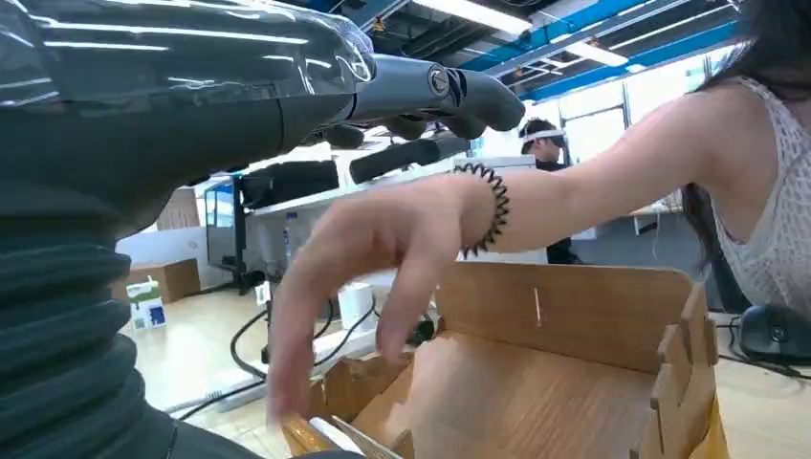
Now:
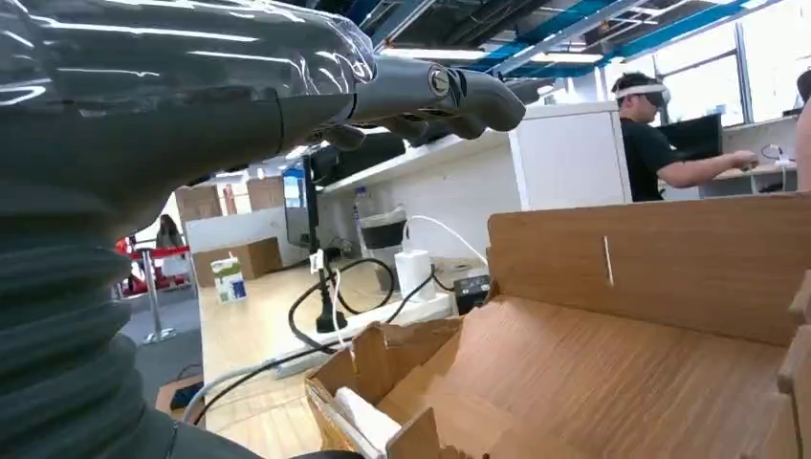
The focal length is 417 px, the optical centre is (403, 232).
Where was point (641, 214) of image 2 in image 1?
[562, 273]
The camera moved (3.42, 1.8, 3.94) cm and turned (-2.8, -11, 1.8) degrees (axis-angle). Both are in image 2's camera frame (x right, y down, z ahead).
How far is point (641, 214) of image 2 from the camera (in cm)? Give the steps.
Same point in image 1: (562, 273)
Lens distortion: small
Without the rotation = (562, 273) rotated by (2.8, 11, -1.8) degrees = (663, 249)
Disparity in y = 249 - 214 = 35 px
Pixels from centre = 249 - 232 = 17 px
Depth = (focal length · move down - pixels from centre · move ahead) / disparity = (417 · 1.8 - 17 · 3.94) / 35 = (750.6 - 66.98) / 35 = 683.62 / 35 = 19.5 cm
